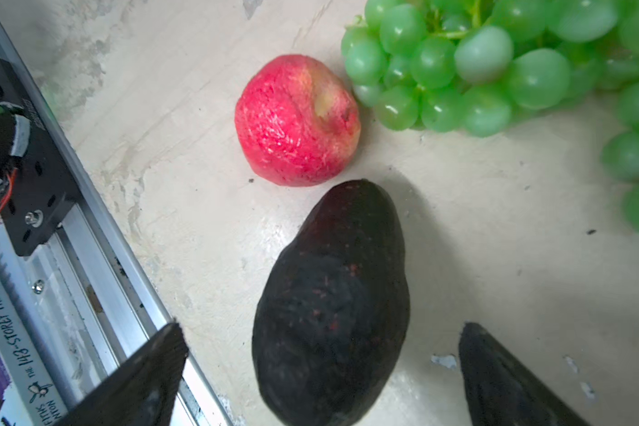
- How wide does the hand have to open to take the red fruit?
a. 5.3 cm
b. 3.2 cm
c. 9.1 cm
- a. 5.3 cm
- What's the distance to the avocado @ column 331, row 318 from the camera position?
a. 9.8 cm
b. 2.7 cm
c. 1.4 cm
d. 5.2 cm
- a. 9.8 cm
